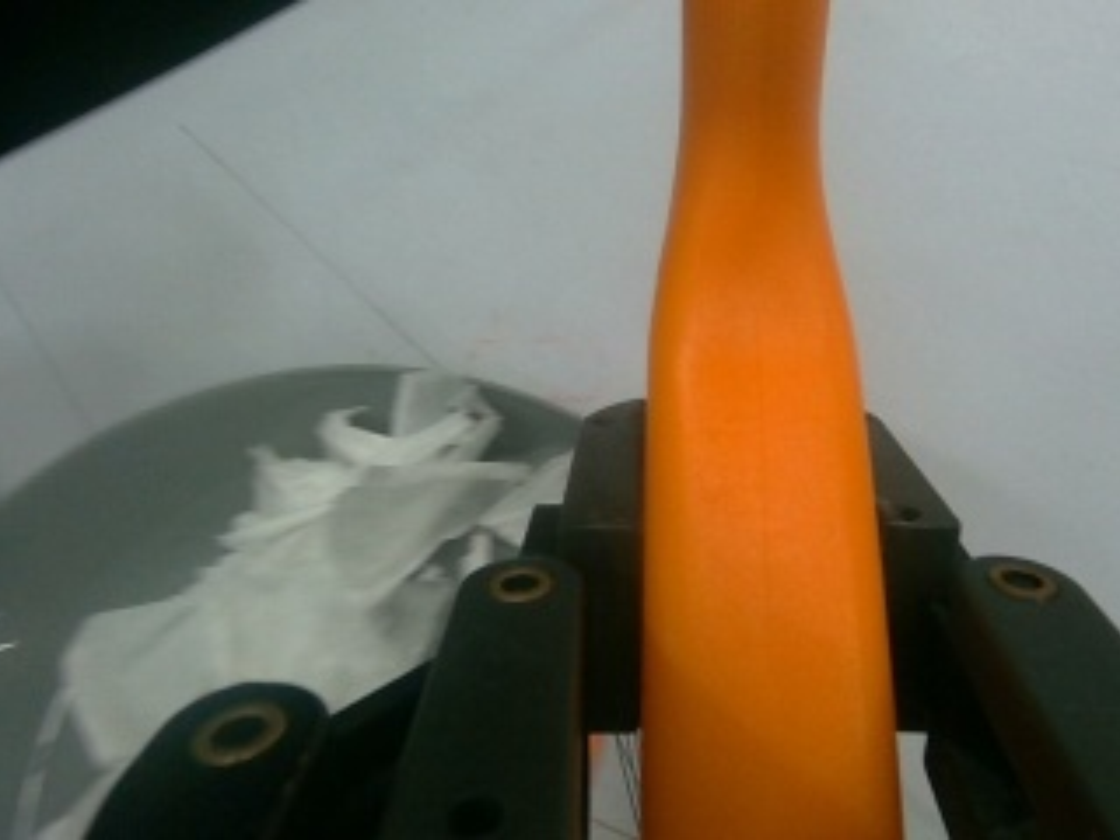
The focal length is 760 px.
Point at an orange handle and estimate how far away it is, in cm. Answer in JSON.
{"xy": [768, 708], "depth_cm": 6.7}
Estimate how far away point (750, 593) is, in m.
0.07
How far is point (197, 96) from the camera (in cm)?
33.1
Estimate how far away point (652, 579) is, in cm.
7.5
